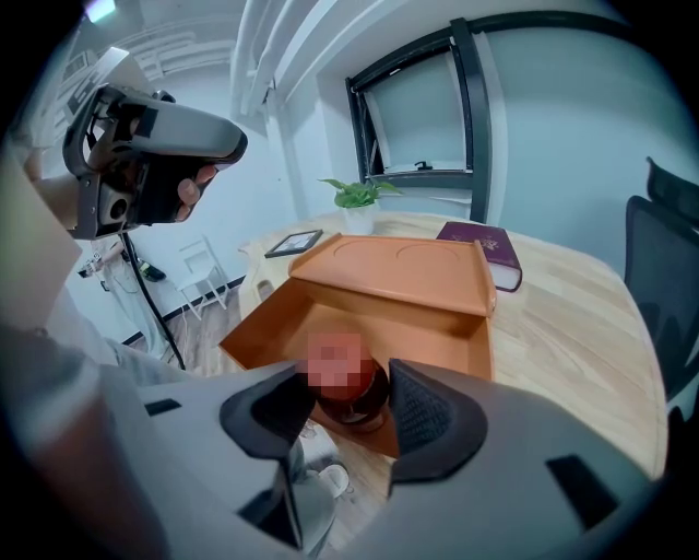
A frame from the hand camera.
Compute the depth of the spot at pixel (264, 155) in camera coordinates. Give it in m. Just the number.
Answer:
1.53
What is the distance between the camera and the spot at pixel (455, 233)? Give it in m. Just the number.
Answer:
0.32
Looking at this photo, would you say the spot at pixel (364, 200) is nearer to the camera than the spot at pixel (275, 186)? Write 1 for yes and 0 for no.
Answer:
1
Has the spot at pixel (229, 200) got more than 3 metres of space between it and the camera? Write 1 for yes and 0 for no.
Answer:
0
how far away is the spot at pixel (213, 185) from the camera in this shot
Give it in m. Just the number.
Answer:
1.38
Is the spot at pixel (445, 159) more than 0.53 metres from where the picture was taken? Write 1 for yes and 0 for no.
Answer:
1
How long would a straight line from the spot at pixel (455, 233) to the spot at pixel (275, 186) be? Give it in m. Just the number.
Answer:
2.08
Judging from the image, how far is the spot at pixel (213, 185) from the spot at pixel (229, 200)? Give it in m. Just the number.
Answer:
0.26
